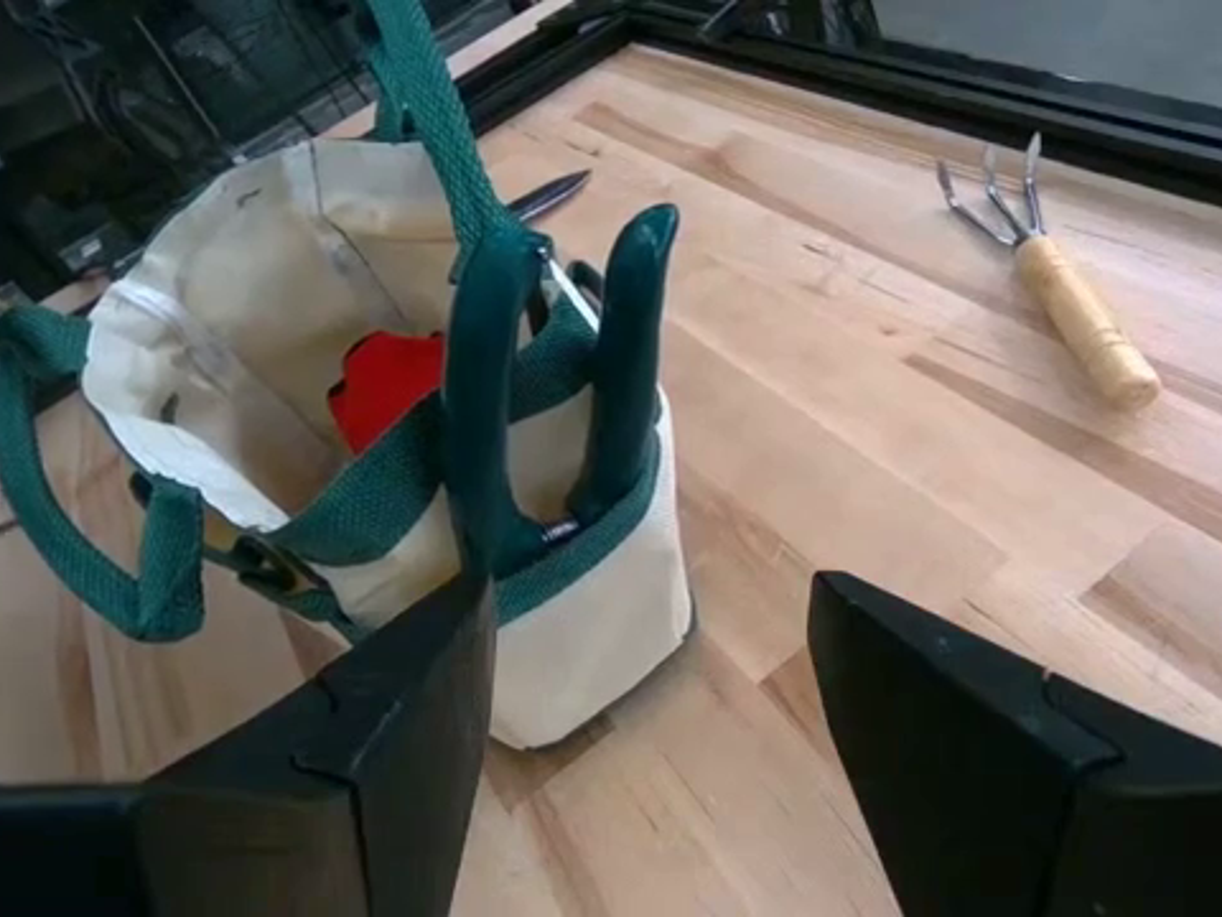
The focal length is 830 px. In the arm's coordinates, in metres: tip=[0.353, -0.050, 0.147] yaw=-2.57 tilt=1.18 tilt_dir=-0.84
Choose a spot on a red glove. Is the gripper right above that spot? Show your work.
Red glove: at (390, 385)
Spot straight below the gripper: below the picture
Error right in the picture ≈ -0.119 m
Error up in the picture ≈ 0.173 m
Picture right, in the arm's axes = (cos(yaw), sin(yaw)) = (cos(-2.57), sin(-2.57)) = (-0.841, -0.541)
Picture up, in the arm's axes = (-sin(yaw), cos(yaw)) = (0.541, -0.841)
Move = error right * picture right + error up * picture up = -0.119 * (-0.841, -0.541) + 0.173 * (0.541, -0.841) = (0.194, -0.081) m
Target = tip + move = (0.353, -0.050) + (0.194, -0.081) = (0.547, -0.131) m
Length of the move = sqrt(0.194^2 + (-0.081)^2) = 0.210 m
Lined up (within 0.02 m)? 0.210 >= 0.02, so no
